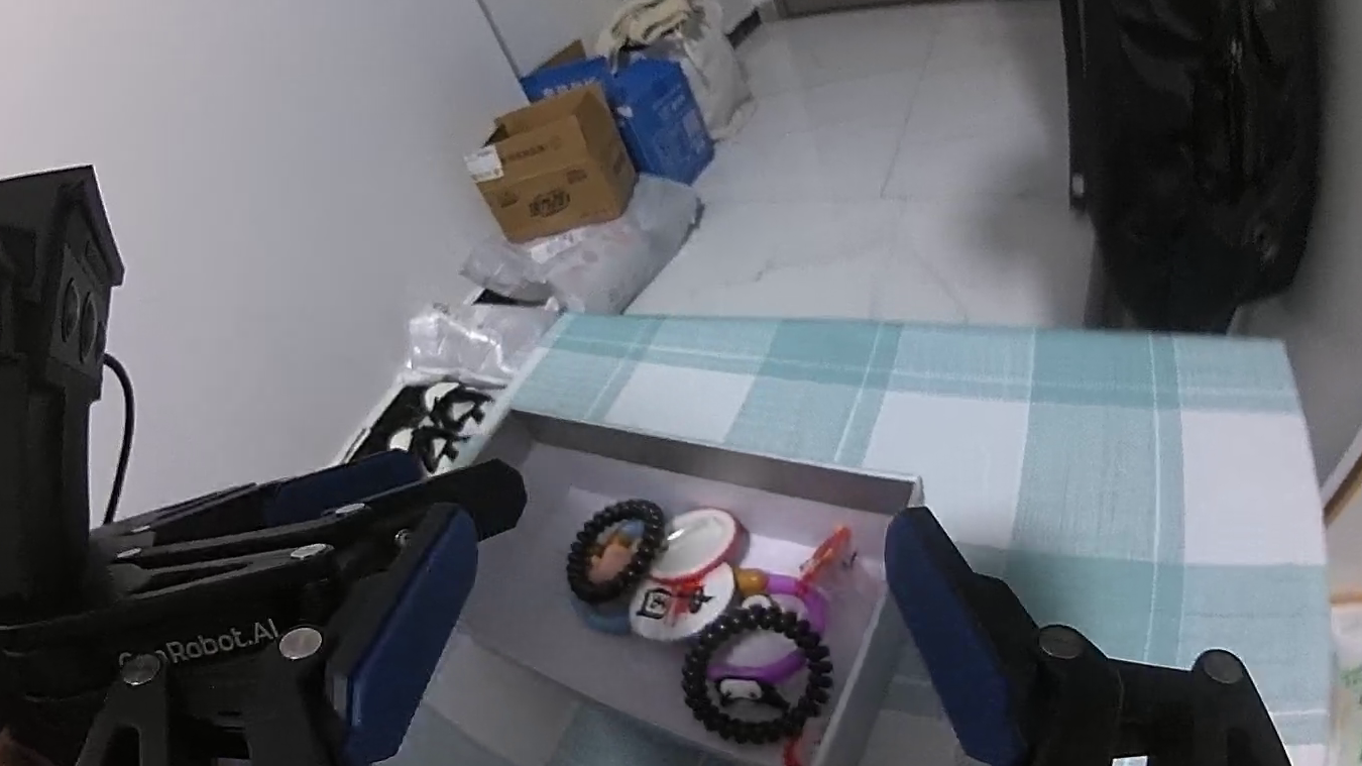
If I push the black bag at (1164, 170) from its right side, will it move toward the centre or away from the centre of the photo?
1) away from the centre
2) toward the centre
2
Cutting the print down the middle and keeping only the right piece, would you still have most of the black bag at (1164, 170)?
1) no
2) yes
2
